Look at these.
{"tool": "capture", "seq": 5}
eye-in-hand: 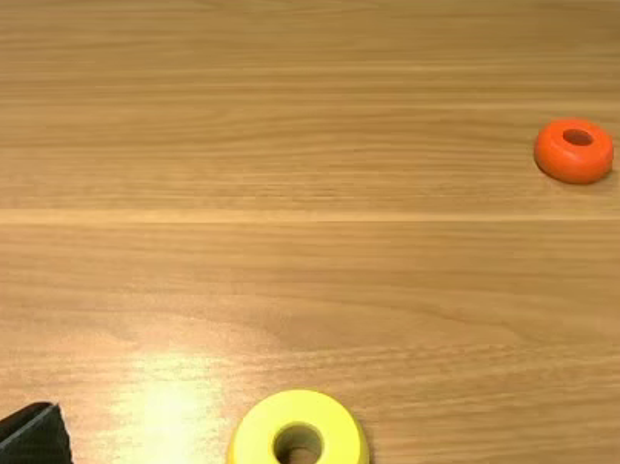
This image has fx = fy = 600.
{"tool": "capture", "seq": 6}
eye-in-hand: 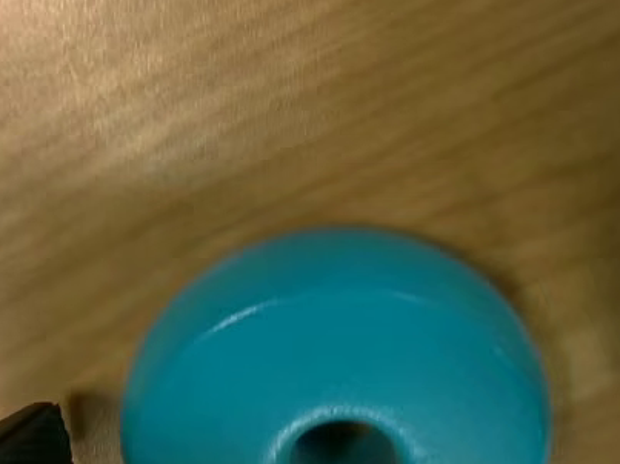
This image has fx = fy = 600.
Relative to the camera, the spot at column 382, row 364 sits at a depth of 77 millimetres.
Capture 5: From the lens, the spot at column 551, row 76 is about 418 millimetres away.
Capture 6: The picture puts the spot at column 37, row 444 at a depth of 81 millimetres.
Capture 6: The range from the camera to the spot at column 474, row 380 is 78 millimetres.
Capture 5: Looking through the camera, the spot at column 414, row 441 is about 220 millimetres away.
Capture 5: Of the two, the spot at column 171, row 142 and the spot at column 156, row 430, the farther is the spot at column 171, row 142.
